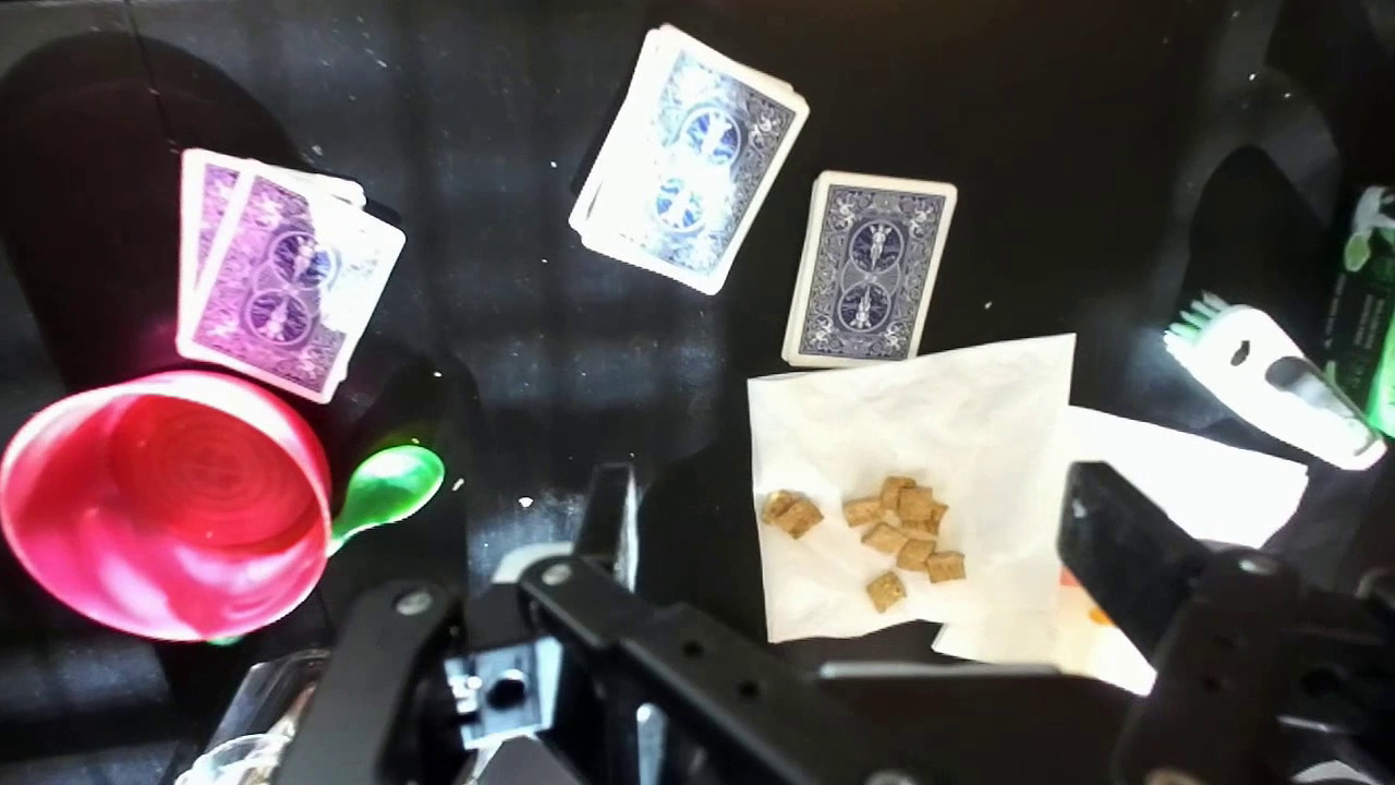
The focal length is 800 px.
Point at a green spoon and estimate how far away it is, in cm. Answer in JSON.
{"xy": [390, 487], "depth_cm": 37.2}
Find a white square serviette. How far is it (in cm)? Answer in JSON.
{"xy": [980, 403], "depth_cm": 40.6}
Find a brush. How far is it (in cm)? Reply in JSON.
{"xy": [1276, 381], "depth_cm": 37.6}
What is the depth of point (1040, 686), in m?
0.094
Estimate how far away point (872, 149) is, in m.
0.349
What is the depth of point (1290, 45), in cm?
35.1
